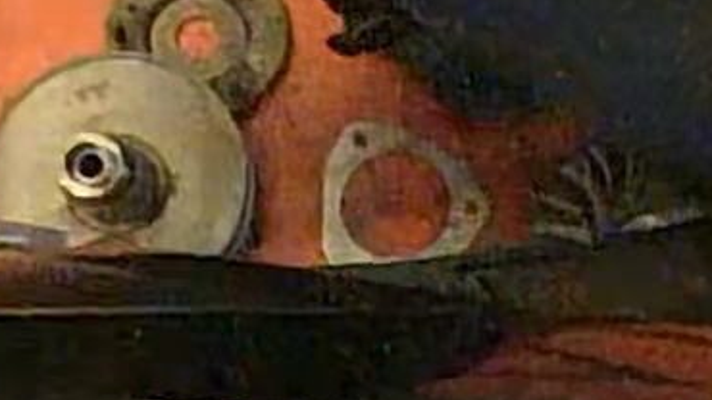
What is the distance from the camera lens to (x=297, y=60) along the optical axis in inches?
36.00

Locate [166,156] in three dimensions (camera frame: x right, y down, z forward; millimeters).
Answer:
(-114, -26, 890)

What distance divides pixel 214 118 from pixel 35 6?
0.493 ft

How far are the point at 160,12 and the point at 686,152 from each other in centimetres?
42.3

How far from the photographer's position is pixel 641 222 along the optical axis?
626mm

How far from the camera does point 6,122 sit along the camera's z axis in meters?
0.89

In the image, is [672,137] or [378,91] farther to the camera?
[378,91]

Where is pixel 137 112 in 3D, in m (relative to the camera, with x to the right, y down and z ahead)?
(-0.131, -0.053, 0.889)

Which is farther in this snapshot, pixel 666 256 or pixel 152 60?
pixel 152 60

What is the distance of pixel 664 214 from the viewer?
61.9 centimetres

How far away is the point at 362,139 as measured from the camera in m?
0.90

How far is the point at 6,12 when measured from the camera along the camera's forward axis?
3.097ft

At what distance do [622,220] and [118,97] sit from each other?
14.68 inches

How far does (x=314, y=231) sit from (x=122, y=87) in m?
0.15

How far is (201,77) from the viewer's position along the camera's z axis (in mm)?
902

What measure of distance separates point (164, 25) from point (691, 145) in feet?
1.37

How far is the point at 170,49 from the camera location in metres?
0.92

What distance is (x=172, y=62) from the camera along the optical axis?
0.91 m

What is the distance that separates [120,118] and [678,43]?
0.39 meters

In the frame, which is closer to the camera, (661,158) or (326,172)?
(661,158)

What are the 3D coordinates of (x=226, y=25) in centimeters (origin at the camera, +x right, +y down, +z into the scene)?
(-8.2, -11.1, 93.2)
